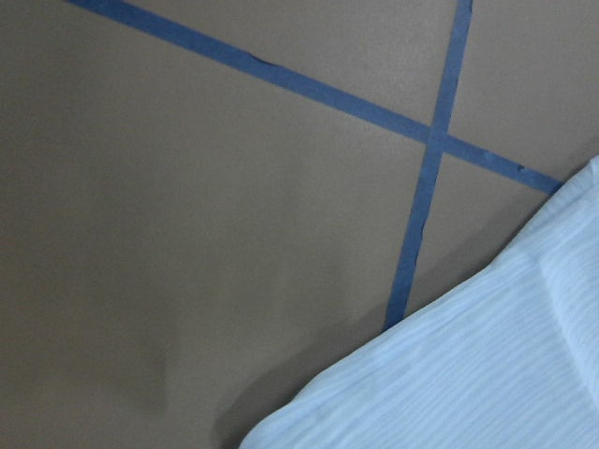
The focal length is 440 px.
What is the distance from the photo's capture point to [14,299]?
0.527 ft

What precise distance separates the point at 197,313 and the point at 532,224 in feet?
0.556

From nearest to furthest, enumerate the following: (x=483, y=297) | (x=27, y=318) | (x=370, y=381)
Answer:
(x=27, y=318), (x=370, y=381), (x=483, y=297)

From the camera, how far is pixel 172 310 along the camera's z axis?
175 mm

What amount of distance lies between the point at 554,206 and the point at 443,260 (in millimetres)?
67

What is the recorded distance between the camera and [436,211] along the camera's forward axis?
0.214 metres

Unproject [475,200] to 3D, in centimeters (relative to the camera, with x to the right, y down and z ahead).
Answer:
(8.9, -1.3, 22.0)

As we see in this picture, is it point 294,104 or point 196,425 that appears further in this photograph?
point 294,104

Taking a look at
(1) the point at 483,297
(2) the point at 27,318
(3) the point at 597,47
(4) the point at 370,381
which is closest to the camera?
(2) the point at 27,318

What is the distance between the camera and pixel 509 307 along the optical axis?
0.687ft

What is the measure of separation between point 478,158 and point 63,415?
0.216 m

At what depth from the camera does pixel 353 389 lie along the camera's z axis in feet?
0.602

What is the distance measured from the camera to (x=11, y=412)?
6.19 inches

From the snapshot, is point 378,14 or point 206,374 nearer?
point 206,374

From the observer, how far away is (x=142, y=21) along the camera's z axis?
179 mm

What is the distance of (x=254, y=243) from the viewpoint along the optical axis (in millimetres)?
187

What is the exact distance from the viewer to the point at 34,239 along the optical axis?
16.4 cm

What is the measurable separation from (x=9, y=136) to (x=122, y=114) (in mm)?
41

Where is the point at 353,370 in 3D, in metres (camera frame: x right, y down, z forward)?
(0.023, 0.061, 0.185)

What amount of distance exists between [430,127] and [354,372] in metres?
0.123

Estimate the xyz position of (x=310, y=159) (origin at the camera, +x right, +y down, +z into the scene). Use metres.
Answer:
(0.005, -0.031, 0.199)

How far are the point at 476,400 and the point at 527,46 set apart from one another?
0.183 m
